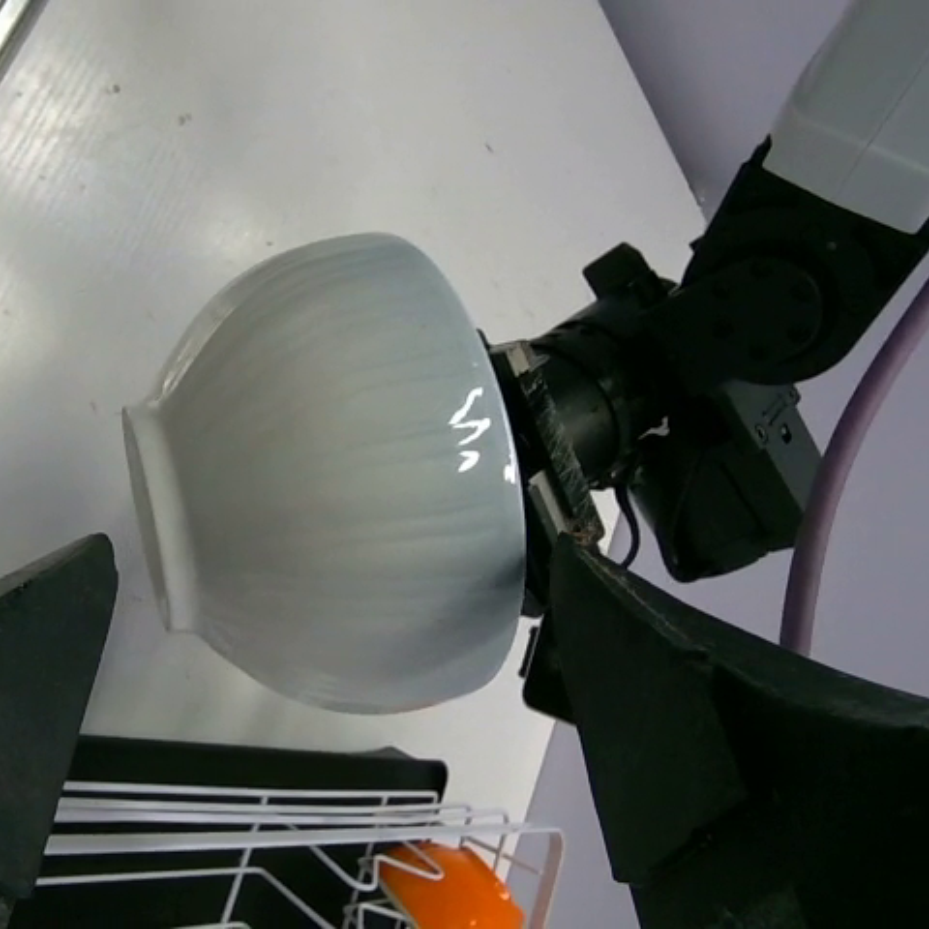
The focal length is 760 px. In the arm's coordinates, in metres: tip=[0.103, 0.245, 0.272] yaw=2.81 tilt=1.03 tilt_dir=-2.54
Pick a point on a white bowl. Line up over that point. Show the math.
White bowl: at (331, 475)
Where the gripper would land: (328, 554)
Offset right in the image ≈ -0.005 m
Offset up in the image ≈ 0.016 m
Image right, in the arm's axes = (cos(yaw), sin(yaw)) = (cos(2.81), sin(2.81)) = (-0.946, 0.326)
Image up, in the arm's axes = (-sin(yaw), cos(yaw)) = (-0.326, -0.946)
Move = offset right × image right + offset up × image up = -0.005 × (-0.946, 0.326) + 0.016 × (-0.326, -0.946) = (0.000, -0.017) m
New position = tip + move = (0.103, 0.245) + (0.000, -0.017) = (0.103, 0.228) m
Distance to move = √(0.000² + (-0.017)²) = 0.017 m
Lined up before moving (within 0.02 m)? 0.017 < 0.02, so yes
